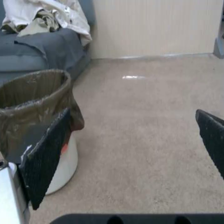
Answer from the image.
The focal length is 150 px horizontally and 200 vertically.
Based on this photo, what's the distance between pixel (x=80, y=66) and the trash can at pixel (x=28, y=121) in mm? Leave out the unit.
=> 982
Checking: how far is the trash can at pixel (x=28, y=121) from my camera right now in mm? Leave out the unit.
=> 362
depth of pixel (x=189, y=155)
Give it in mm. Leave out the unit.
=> 521
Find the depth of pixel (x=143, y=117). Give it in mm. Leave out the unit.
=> 728
